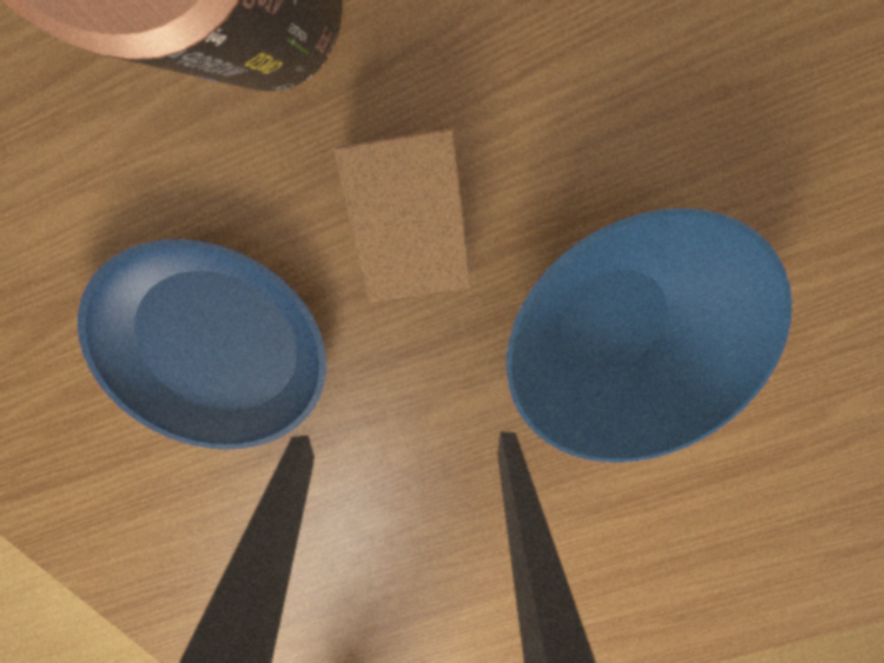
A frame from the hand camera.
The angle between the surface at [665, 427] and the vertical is 38°.
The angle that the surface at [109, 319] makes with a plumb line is 53°.
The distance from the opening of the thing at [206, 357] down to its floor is 0.014 m.
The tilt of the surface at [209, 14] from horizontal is 45°.
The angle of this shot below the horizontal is 64°.
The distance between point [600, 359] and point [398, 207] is 0.158 m.
